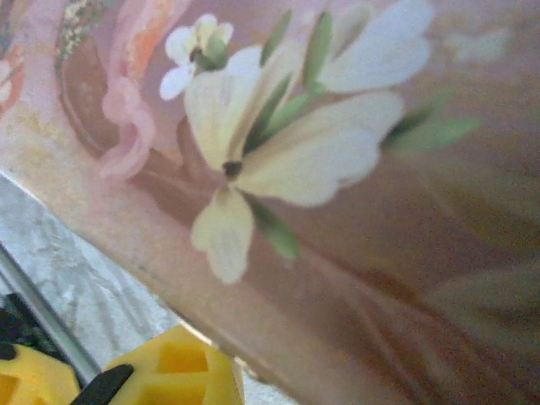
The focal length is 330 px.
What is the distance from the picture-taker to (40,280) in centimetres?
36.2

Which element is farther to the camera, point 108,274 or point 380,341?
point 108,274

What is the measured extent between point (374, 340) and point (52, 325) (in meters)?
0.413

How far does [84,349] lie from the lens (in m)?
0.314

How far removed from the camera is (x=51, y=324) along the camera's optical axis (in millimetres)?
352

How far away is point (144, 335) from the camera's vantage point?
25.9cm

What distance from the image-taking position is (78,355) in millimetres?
323

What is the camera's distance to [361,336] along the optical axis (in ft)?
0.139

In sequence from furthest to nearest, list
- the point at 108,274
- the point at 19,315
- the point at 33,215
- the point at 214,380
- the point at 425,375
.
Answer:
the point at 19,315 > the point at 33,215 > the point at 108,274 > the point at 214,380 > the point at 425,375

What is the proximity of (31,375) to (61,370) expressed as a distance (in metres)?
0.014

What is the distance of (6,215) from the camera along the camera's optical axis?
0.408 metres

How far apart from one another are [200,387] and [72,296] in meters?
0.327

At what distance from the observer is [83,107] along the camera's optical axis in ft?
0.264

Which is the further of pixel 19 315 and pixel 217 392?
pixel 19 315

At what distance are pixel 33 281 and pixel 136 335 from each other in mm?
194

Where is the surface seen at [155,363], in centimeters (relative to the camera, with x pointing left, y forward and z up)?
(2.3, 6.4, -3.2)

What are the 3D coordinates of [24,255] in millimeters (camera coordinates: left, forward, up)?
(289, 383, -61)
